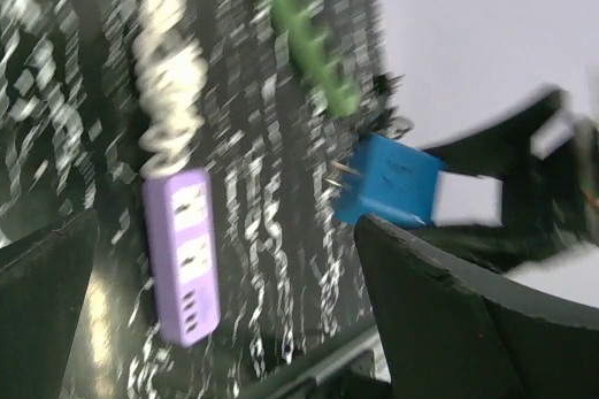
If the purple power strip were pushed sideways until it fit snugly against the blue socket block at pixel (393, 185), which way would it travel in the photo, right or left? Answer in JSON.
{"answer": "right"}

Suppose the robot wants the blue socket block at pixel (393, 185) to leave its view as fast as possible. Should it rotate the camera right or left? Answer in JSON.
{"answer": "left"}

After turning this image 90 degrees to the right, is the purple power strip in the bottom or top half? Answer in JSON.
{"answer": "top"}

